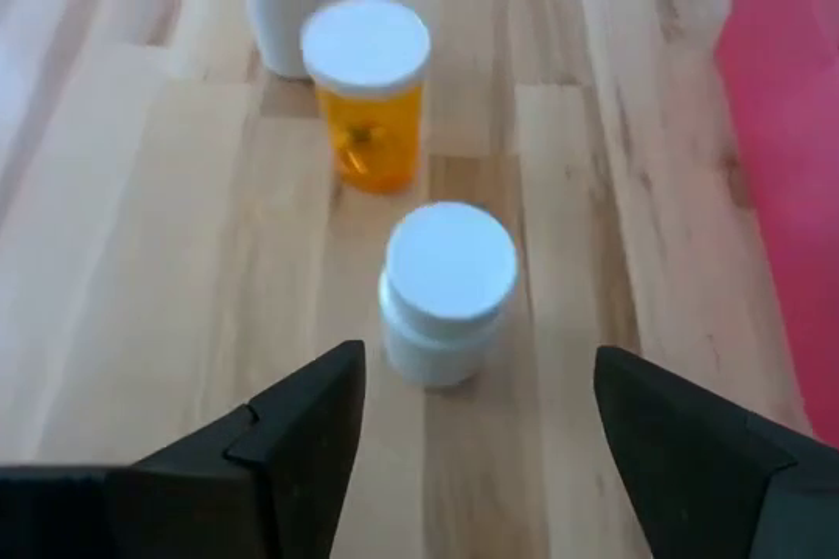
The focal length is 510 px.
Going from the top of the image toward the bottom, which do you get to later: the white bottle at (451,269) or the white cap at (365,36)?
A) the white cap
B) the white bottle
B
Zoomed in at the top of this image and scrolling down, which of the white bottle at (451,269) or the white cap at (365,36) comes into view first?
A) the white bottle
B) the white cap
B
